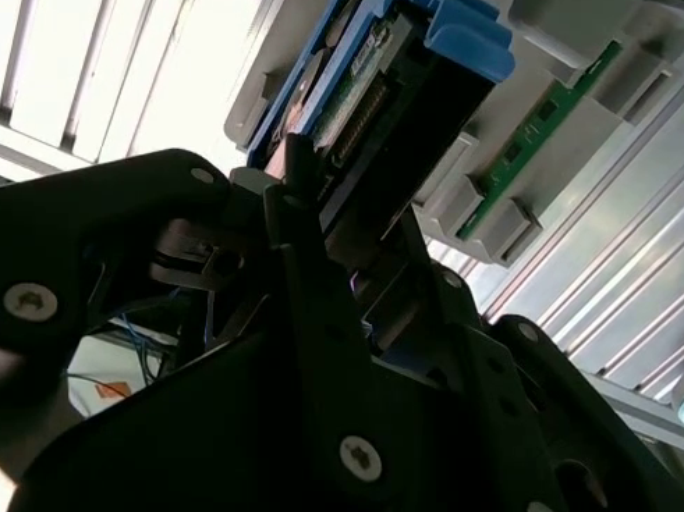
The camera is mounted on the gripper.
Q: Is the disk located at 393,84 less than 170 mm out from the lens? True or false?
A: True
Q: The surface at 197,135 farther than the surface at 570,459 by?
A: 229 mm
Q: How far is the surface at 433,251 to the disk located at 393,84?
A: 270 mm
